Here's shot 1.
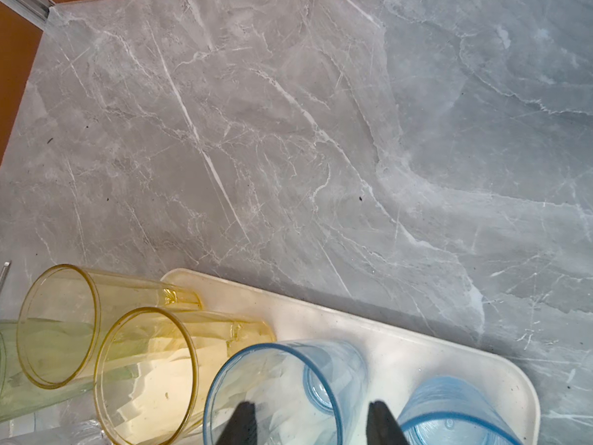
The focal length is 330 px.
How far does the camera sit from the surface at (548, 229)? 266 mm
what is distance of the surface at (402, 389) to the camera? 281 mm
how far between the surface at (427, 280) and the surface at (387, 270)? 37 mm
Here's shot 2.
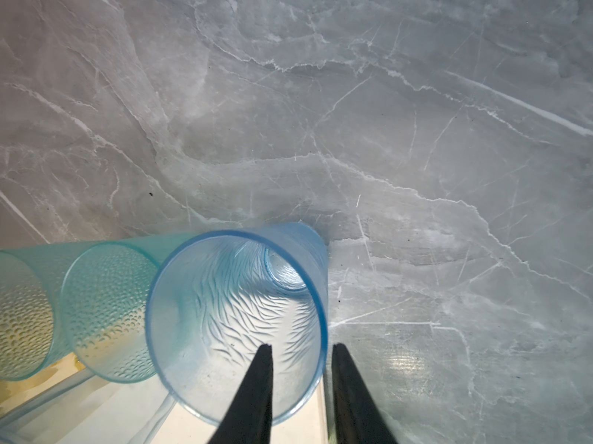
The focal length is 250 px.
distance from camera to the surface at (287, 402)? 110 mm
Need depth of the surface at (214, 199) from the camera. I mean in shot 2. 258 mm
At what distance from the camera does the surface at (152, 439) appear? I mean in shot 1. 214 mm
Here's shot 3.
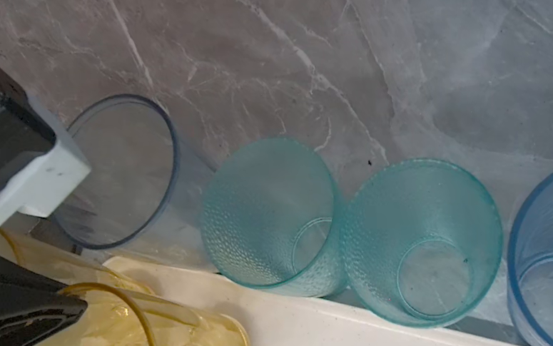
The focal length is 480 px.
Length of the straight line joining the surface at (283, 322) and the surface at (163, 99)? 228 mm
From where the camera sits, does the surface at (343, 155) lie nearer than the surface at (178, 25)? Yes
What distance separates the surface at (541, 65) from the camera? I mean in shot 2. 194 mm
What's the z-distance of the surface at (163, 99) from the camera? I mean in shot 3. 471 mm
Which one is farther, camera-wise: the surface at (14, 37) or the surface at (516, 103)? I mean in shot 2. The surface at (14, 37)
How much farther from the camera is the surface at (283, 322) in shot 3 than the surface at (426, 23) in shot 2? 144 mm
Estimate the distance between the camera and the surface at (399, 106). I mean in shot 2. 218 mm
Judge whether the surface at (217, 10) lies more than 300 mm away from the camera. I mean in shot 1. Yes
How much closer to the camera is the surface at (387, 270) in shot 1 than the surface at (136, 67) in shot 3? 186 mm
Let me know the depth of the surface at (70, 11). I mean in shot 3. 554 mm
